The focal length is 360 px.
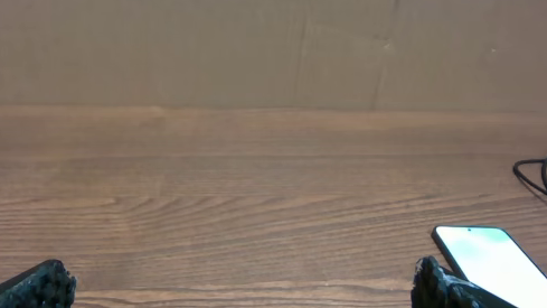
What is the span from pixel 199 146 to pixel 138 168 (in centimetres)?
9.3

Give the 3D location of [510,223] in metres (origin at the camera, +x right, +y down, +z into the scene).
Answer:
(0.258, 0.076, 0.413)

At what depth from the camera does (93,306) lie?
0.886 feet

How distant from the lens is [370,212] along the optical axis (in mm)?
407

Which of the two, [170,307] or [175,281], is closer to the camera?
[170,307]

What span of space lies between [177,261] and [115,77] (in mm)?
374

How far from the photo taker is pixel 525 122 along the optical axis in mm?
673

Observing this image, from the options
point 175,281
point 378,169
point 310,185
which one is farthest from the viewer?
point 378,169

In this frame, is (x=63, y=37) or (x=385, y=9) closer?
(x=63, y=37)

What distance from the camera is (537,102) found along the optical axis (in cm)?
72.1

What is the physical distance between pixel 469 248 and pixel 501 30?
0.454 m

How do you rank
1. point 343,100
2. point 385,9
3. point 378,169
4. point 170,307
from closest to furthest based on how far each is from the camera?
1. point 170,307
2. point 378,169
3. point 385,9
4. point 343,100

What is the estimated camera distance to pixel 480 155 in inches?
21.64

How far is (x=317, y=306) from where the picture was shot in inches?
11.54

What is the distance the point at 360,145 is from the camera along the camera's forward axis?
54.5 cm

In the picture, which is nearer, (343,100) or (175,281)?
(175,281)

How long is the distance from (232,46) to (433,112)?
384 mm

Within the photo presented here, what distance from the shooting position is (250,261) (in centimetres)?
32.7

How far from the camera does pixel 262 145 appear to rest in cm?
51.8

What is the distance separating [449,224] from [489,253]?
0.051 m

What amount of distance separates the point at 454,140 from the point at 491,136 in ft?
0.257

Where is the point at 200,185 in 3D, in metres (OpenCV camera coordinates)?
(-0.085, 0.036, 0.420)

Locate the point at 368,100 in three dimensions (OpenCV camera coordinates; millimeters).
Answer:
(168, -96, 662)
